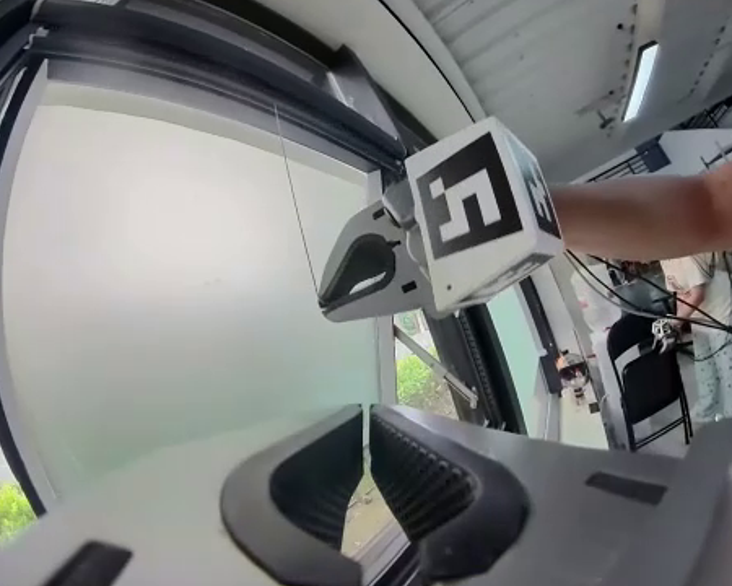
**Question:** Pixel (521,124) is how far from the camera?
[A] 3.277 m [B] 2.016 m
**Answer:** B

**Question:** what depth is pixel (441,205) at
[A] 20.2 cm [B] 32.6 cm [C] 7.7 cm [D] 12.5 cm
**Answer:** D

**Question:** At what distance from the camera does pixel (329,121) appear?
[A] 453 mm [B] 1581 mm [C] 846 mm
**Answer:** A

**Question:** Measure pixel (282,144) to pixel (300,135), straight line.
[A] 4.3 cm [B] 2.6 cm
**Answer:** A

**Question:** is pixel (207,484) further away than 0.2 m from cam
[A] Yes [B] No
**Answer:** A

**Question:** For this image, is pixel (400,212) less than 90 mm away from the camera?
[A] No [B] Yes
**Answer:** A

